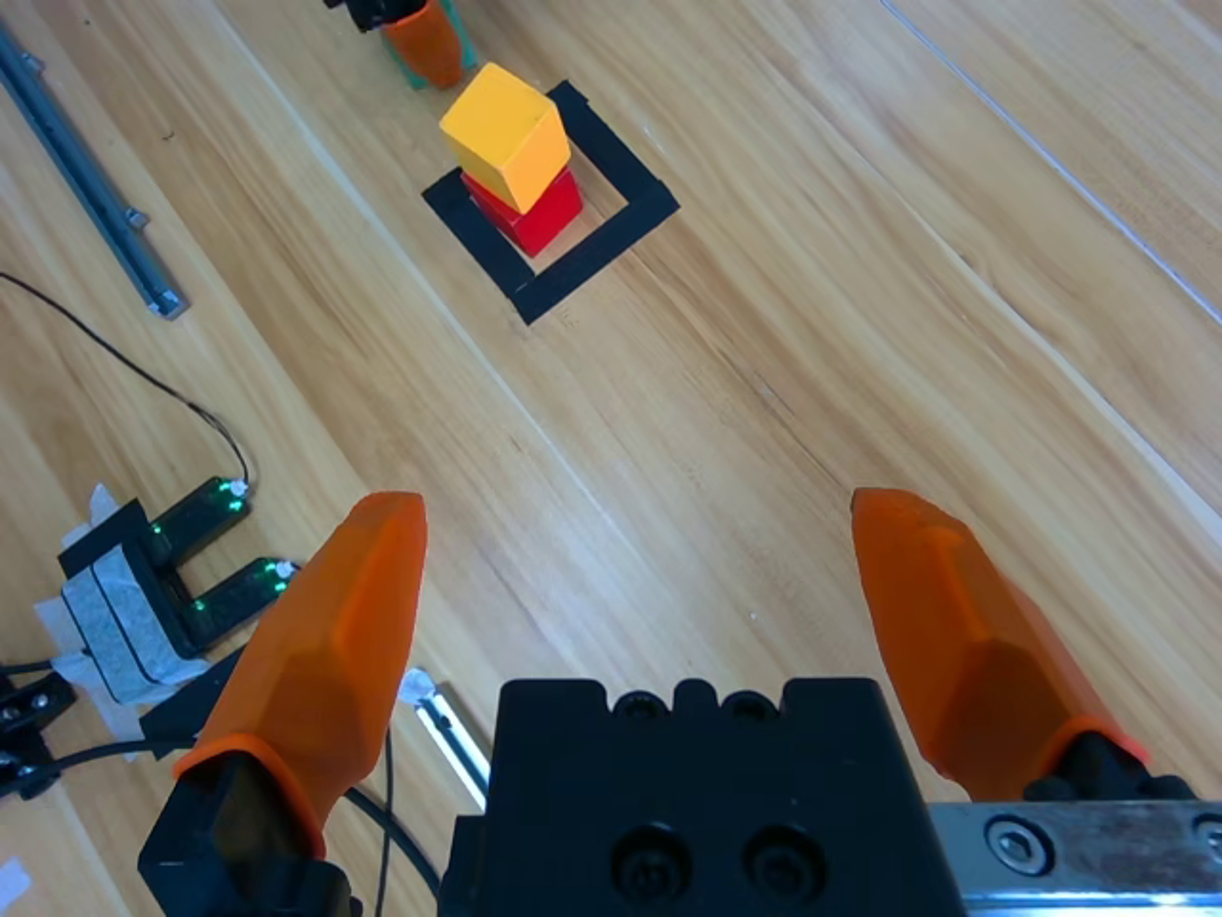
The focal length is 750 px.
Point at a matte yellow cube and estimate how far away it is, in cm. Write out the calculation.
Location: (503, 128)
Edges: (458, 97), (558, 175)
Size in pixels = sqrt((558 - 458)^2 + (175 - 97)^2) = 127 px
True size: about 5.5 cm
Distance from the camera = focal length * true size / size in pixels = 750 * 5.5 / 127 = 32.5 cm
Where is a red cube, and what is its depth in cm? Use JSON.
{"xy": [531, 230], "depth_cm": 37.9}
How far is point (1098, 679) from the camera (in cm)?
33.3
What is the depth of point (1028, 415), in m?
0.354
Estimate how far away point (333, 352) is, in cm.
40.7
